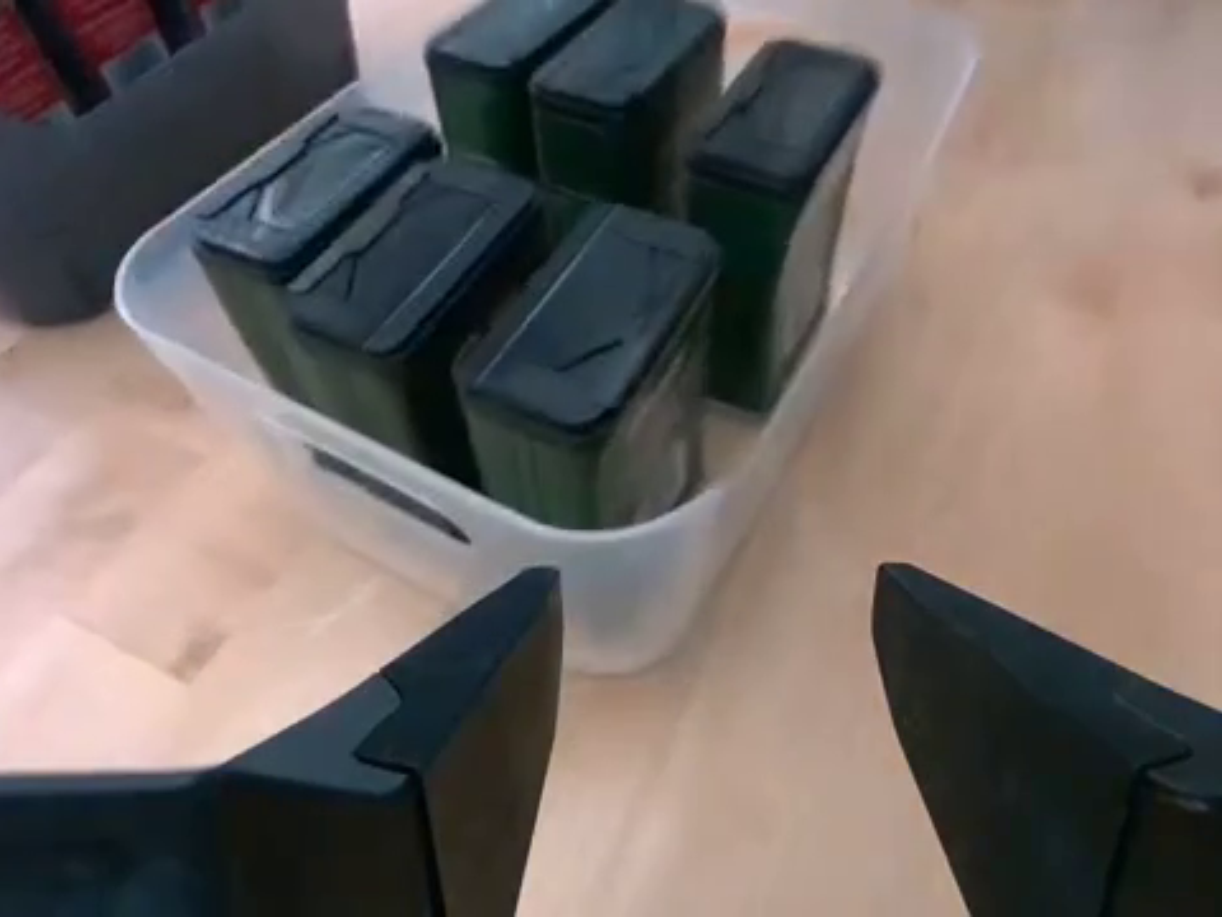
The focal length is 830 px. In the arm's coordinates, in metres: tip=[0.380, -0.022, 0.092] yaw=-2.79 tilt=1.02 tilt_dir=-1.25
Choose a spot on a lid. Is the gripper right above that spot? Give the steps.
Lid: at (795, 100)
Where the gripper would land: (660, 816)
Error right in the image ≈ 0.028 m
Error up in the image ≈ 0.134 m
Image right, in the arm's axes = (cos(yaw), sin(yaw)) = (cos(-2.79), sin(-2.79)) = (-0.939, -0.344)
Image up, in the arm's axes = (-sin(yaw), cos(yaw)) = (0.344, -0.939)
Move = error right * image right + error up * image up = 0.028 * (-0.939, -0.344) + 0.134 * (0.344, -0.939) = (0.020, -0.135) m
Goal = tip + move = (0.380, -0.022) + (0.020, -0.135) = (0.400, -0.157) m
Length of the move = sqrt(0.020^2 + (-0.135)^2) = 0.136 m
Lined up (within 0.02 m)? 0.136 >= 0.02, so no
